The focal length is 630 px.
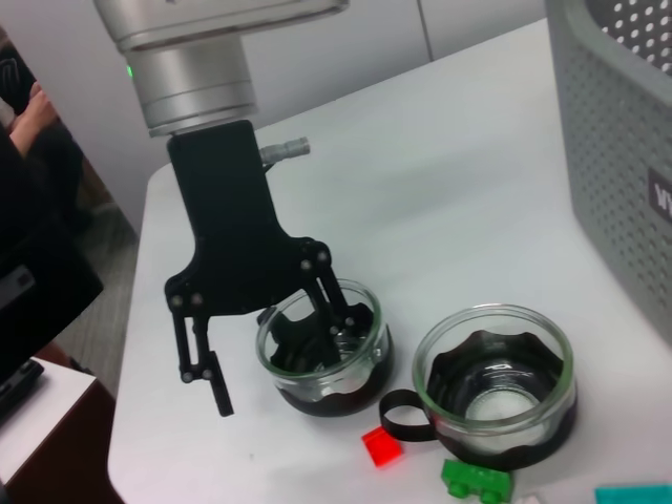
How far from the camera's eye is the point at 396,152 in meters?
0.56

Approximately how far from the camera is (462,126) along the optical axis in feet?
1.82

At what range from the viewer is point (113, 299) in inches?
76.05

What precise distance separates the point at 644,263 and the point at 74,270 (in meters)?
0.62

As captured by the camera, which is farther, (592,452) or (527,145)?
(527,145)

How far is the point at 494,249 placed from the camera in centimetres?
42.7

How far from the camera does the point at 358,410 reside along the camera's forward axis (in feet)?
1.18

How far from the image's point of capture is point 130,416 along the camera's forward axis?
0.42 metres

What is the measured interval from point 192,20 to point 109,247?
205.5 centimetres

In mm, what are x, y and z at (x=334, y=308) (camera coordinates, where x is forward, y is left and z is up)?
(330, 4, -27)

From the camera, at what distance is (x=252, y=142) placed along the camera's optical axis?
27.7 centimetres

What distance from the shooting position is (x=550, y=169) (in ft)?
1.54

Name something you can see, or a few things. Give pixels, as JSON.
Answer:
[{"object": "cup", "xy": [320, 352]}]

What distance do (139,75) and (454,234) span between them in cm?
25.4

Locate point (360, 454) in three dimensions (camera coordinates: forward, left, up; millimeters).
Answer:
(342, -10, -106)

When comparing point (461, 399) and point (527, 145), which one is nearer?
point (461, 399)

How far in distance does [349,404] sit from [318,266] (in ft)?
0.30

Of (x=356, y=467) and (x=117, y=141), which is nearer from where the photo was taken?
(x=356, y=467)
